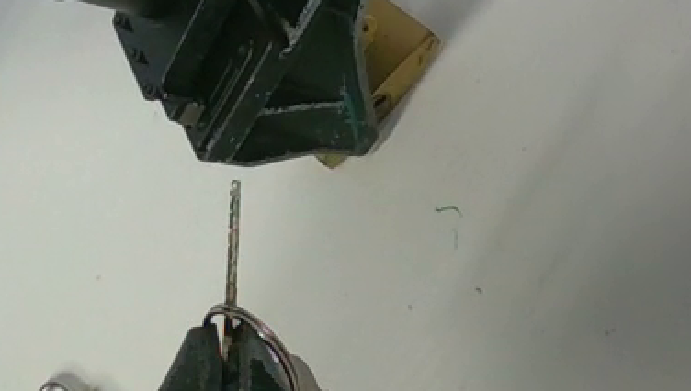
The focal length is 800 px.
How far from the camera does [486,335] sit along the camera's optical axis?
0.941 feet

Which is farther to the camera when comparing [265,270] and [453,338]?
[265,270]

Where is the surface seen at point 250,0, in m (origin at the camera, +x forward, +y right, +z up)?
(0.245, -0.030, 0.059)

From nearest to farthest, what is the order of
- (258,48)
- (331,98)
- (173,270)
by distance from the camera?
(258,48) < (331,98) < (173,270)

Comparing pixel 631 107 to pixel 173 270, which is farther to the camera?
pixel 173 270

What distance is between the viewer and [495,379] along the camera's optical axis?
11.05 inches

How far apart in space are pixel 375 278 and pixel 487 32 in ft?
0.35

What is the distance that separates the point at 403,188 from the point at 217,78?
0.10 meters

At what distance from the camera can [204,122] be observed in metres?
0.26

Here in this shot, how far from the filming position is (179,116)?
25.8cm

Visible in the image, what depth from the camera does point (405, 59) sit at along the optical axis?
0.32 meters

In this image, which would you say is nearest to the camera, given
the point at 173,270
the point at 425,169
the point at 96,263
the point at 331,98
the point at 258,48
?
the point at 258,48

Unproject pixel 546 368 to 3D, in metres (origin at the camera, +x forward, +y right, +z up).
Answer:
(0.275, 0.066, -0.058)

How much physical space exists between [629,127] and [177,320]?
0.655 feet

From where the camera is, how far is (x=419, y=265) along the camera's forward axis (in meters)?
0.31

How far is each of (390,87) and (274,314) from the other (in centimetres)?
10.4

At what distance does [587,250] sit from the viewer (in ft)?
0.92

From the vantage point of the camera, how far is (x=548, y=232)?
0.947 ft

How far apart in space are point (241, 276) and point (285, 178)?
0.05 m

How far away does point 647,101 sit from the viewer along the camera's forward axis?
288 mm

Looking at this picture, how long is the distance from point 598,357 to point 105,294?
228mm

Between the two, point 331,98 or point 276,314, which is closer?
point 331,98

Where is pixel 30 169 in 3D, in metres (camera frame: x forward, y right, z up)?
(0.435, -0.180, 0.015)
